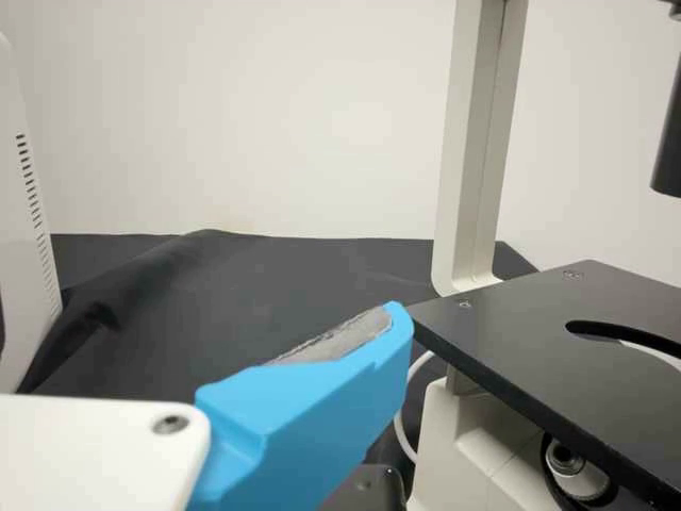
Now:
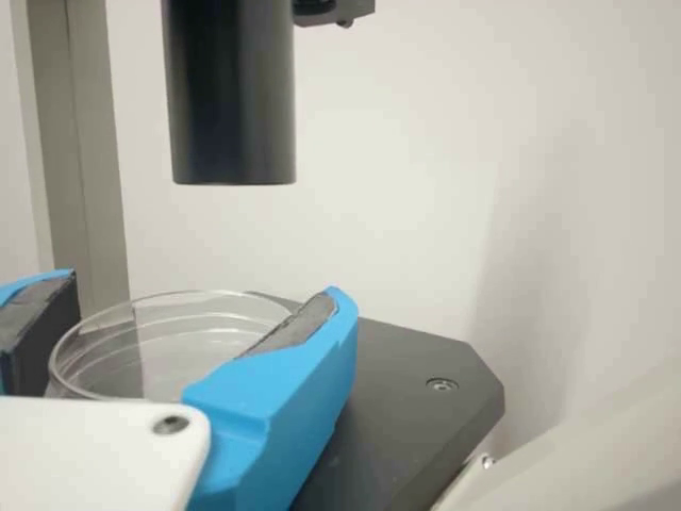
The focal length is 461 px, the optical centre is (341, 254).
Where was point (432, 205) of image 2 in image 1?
out of view
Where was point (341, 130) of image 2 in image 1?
out of view
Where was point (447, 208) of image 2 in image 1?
out of view
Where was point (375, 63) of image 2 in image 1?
out of view
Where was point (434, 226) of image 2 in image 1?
out of view
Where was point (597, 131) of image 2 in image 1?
out of view
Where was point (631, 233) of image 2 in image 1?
out of view
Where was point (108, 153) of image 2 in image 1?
[499, 194]
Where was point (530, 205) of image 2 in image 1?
out of view
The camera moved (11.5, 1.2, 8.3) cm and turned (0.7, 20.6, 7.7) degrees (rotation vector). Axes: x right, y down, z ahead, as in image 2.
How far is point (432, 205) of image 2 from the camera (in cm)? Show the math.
Same point in image 1: out of view, so can't triangulate
Estimated depth ≈ 31.4 cm
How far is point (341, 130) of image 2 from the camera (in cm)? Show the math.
Same point in image 1: out of view, so can't triangulate
Estimated depth ≈ 33.1 cm
